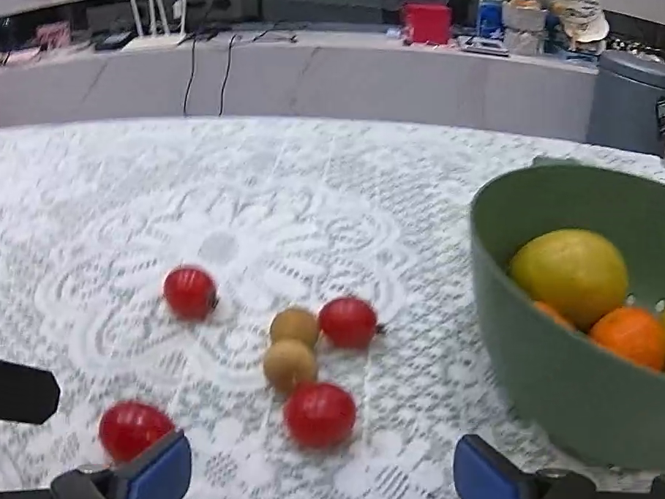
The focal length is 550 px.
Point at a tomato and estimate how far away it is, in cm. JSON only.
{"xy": [317, 413], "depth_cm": 23.3}
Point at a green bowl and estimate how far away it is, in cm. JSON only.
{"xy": [606, 409], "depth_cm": 18.9}
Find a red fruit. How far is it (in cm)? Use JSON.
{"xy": [131, 426], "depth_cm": 22.2}
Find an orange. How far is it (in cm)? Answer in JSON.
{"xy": [630, 330], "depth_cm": 24.3}
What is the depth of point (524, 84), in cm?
146.3
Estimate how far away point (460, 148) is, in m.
0.537
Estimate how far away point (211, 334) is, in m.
0.307
